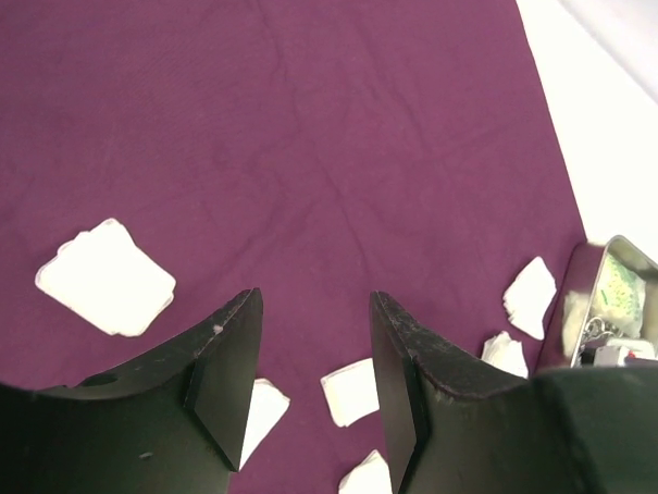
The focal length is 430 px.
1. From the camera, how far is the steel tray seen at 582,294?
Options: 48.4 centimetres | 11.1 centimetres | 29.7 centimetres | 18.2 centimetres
48.4 centimetres
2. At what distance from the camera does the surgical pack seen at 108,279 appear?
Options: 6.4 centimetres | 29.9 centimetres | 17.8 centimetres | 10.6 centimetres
29.9 centimetres
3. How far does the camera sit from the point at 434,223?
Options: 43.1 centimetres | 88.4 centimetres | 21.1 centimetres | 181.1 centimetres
43.1 centimetres
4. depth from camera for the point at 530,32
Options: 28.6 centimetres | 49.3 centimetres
49.3 centimetres
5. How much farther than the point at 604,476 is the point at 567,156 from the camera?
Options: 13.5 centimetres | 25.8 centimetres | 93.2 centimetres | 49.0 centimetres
49.0 centimetres
